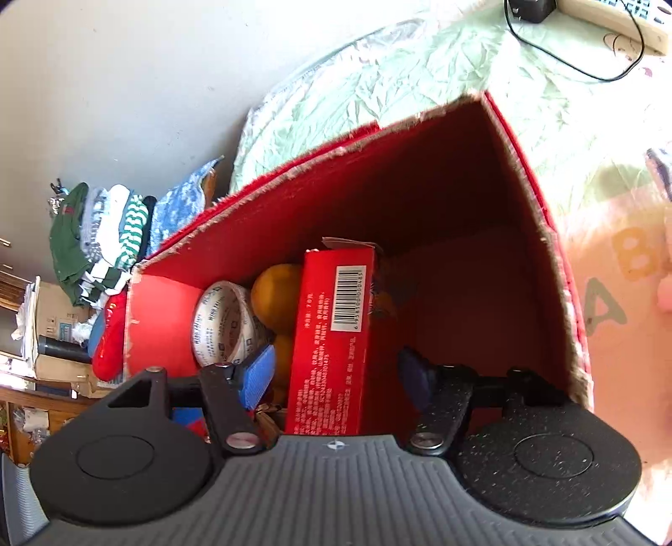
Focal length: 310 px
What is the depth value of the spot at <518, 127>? 0.216 m.
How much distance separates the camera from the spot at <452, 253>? 0.218 m.
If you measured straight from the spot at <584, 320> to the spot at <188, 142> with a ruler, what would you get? 0.695 m.
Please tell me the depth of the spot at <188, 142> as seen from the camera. 0.561 m.
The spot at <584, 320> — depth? 0.157 m.
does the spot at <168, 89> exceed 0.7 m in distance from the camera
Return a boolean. False
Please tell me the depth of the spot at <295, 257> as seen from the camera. 0.233 m.
